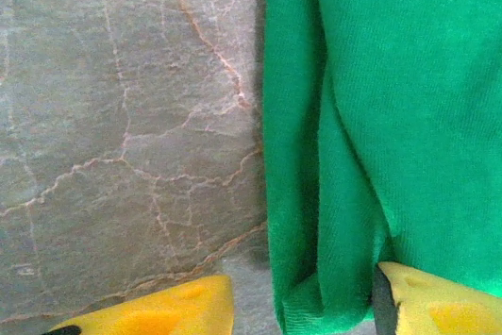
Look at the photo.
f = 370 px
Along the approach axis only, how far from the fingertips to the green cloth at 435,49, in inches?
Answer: I'd say 1.3 inches.
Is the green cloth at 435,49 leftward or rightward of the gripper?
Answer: Should be right.
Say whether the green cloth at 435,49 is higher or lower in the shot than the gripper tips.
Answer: In the shot, the green cloth at 435,49 appears higher than the gripper tips.
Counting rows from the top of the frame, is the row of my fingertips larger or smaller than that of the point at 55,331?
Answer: The row number is smaller for the fingertips.
